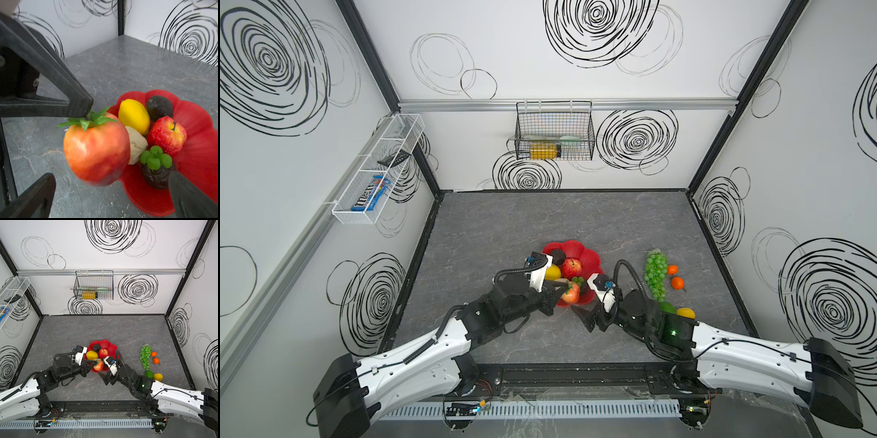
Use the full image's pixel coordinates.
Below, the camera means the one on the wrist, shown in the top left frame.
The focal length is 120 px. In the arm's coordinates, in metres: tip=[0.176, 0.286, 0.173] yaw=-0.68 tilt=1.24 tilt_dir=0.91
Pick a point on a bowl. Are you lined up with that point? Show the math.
Bowl: at (205, 151)
Spot straight below the gripper: (110, 177)
Gap right in the picture ≈ 0.184 m
Gap up in the picture ≈ 0.082 m
Picture right, in the arm's axes = (cos(yaw), sin(yaw)) = (cos(-0.68), sin(-0.68)) = (0.778, -0.629)
Picture up, in the arm's axes = (-sin(yaw), cos(yaw)) = (0.629, 0.778)
Move = gap right × picture right + gap up × picture up = 0.184 × (0.778, -0.629) + 0.082 × (0.629, 0.778) = (0.195, -0.052) m
New position = tip + move = (0.176, 0.286) + (0.195, -0.052) = (0.371, 0.234) m
Distance to move = √(0.195² + (-0.052)²) = 0.202 m
Lined up (within 0.02 m)? 0.202 ≥ 0.02, so no
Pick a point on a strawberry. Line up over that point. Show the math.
Strawberry: at (95, 149)
Spot straight below the gripper: (110, 177)
Gap right in the picture ≈ -0.009 m
Gap up in the picture ≈ 0.012 m
Picture right, in the arm's axes = (cos(yaw), sin(yaw)) = (cos(-0.68), sin(-0.68)) = (0.778, -0.629)
Picture up, in the arm's axes = (-sin(yaw), cos(yaw)) = (0.629, 0.778)
Move = gap right × picture right + gap up × picture up = -0.009 × (0.778, -0.629) + 0.012 × (0.629, 0.778) = (0.001, 0.015) m
New position = tip + move = (0.176, 0.286) + (0.001, 0.015) = (0.177, 0.301) m
Distance to move = √(0.001² + 0.015²) = 0.015 m
Lined up already (within 0.02 m)? 0.015 < 0.02, so yes
